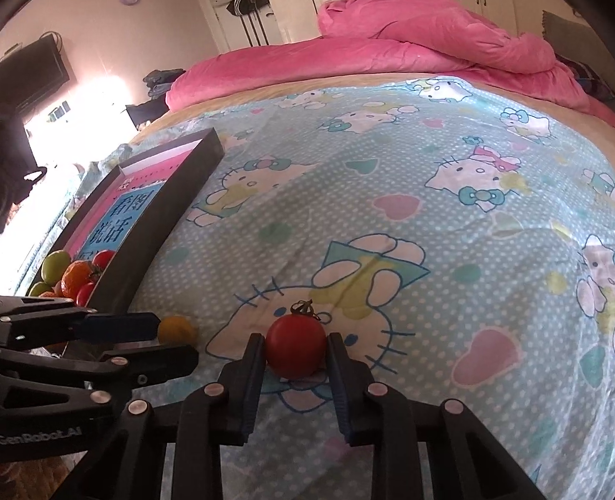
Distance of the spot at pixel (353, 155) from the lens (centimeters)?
about 23.1 centimeters
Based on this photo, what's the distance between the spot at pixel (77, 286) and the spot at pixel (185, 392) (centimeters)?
about 14.5 centimeters
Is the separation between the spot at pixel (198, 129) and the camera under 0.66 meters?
yes
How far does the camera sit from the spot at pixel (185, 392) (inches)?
about 4.5 inches
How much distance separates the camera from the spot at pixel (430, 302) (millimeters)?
about 122 millimeters
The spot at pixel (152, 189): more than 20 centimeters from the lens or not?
yes
